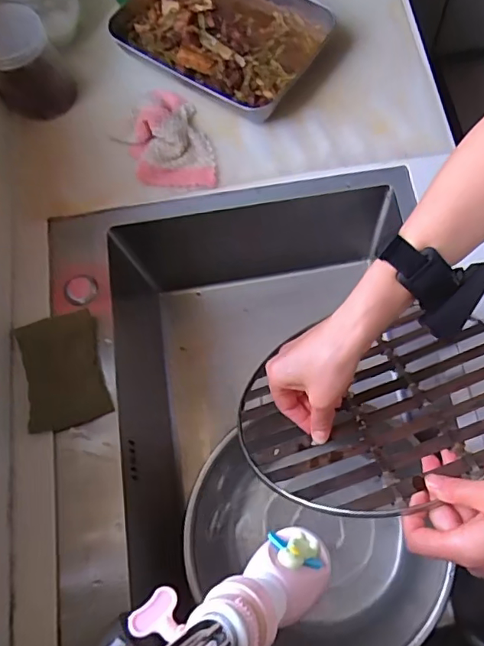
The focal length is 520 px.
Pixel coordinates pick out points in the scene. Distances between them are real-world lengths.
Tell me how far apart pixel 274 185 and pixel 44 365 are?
0.344 metres

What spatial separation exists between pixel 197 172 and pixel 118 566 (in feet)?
1.886

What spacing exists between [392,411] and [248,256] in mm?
383

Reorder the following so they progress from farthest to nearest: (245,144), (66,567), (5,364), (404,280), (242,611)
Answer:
(66,567), (245,144), (5,364), (404,280), (242,611)

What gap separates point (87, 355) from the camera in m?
0.613

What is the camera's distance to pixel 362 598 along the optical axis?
2.066 feet

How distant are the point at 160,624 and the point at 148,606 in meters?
0.011

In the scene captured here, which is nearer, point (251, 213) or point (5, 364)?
point (5, 364)

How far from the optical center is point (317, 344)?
0.406 m

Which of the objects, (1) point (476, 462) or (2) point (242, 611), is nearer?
(2) point (242, 611)

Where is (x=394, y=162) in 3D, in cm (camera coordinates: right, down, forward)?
(20.2, -21.0, 65.2)

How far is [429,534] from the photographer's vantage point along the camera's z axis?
1.132 ft

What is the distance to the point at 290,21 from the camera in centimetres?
72.5

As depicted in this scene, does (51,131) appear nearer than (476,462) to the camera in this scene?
No

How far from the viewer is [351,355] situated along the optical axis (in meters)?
0.394

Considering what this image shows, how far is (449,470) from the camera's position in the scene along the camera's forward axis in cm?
38.5

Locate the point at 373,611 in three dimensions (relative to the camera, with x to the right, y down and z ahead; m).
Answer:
(0.165, 0.354, 0.620)

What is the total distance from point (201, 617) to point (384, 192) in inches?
21.97

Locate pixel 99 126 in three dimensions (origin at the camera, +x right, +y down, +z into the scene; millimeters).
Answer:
(-178, -256, 710)

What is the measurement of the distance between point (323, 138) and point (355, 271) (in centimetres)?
23.3

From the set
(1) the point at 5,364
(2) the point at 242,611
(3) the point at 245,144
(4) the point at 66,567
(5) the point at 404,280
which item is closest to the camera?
(2) the point at 242,611

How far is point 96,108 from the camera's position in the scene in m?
0.737

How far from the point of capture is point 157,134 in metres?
0.677
